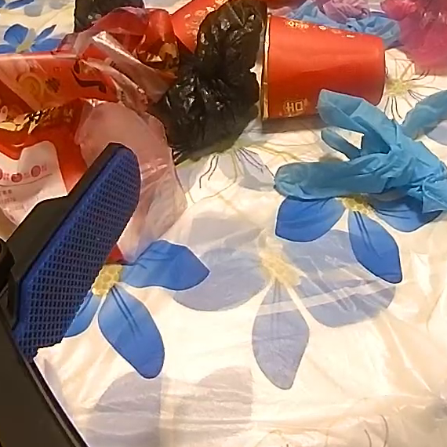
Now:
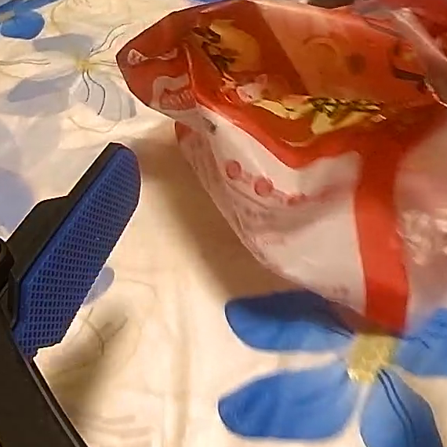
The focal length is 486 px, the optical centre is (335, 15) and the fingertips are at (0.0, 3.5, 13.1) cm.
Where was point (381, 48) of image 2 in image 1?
[67, 69]
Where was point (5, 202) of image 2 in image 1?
out of view
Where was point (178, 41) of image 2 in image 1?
out of view
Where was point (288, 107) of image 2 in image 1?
[16, 123]
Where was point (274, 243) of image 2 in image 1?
[16, 209]
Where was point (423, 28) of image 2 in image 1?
[120, 43]
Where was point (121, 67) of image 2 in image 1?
out of view
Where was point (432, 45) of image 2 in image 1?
[127, 54]
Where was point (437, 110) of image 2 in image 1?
[83, 104]
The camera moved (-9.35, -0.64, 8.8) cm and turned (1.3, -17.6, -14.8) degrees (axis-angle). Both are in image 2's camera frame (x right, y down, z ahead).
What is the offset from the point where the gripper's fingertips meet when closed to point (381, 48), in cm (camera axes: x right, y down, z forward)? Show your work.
In image 1: (67, 69)
Lens distortion: too large to triangulate
Depth by eye ≈ 19.0 cm
Right of the camera = (x - centre x) × depth / focal length = (381 - 335) × 19.0 / 486 = 1.8 cm
Down from the camera = (y - centre y) × depth / focal length = (48 - 15) × 19.0 / 486 = 1.3 cm
From the fingertips = (right, down, depth) - fingertips = (1.8, 1.3, 19.0) - (0.0, 3.5, 13.1) = (1.8, -2.2, 5.9) cm
Between the fingers? no
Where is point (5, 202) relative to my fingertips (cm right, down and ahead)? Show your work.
In image 1: out of view, so can't triangulate
Depth by eye ≈ 15.7 cm
Right of the camera ≈ -13.8 cm
Down from the camera ≈ 7.8 cm
From the fingertips = (right, down, depth) - fingertips = (-13.8, 7.8, 15.7) - (0.0, 3.5, 13.1) = (-13.8, 4.3, 2.6) cm
Between the fingers? no
